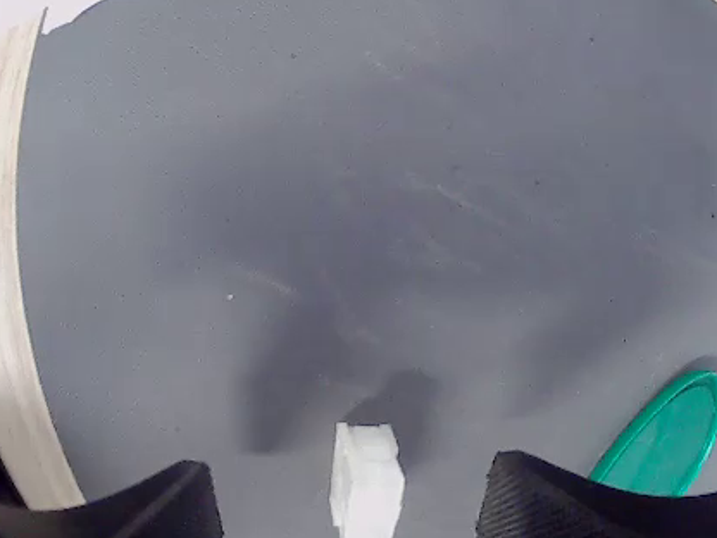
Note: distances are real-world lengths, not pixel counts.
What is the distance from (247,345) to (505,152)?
69mm

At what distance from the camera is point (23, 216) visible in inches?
3.44

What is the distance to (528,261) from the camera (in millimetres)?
104

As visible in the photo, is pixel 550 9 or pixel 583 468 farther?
pixel 583 468

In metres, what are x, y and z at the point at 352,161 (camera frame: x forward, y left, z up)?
(0.096, 0.001, 0.021)

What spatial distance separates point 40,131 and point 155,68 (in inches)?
1.39

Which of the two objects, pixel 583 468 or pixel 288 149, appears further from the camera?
pixel 583 468

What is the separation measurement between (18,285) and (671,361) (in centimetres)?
18.9

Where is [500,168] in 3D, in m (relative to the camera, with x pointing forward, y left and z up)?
(0.101, -0.031, 0.021)

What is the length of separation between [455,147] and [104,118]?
78 mm

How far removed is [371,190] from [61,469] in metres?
0.12

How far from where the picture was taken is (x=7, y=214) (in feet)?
0.28

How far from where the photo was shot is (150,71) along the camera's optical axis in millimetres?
88

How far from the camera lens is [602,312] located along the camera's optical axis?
0.11 metres

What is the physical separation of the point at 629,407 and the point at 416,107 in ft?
0.35

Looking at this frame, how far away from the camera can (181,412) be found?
0.10m

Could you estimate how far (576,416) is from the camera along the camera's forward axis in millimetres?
113

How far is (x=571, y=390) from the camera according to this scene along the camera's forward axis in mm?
111

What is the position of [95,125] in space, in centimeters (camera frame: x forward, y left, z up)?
(8.8, 5.9, 3.0)

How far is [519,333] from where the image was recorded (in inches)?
4.19
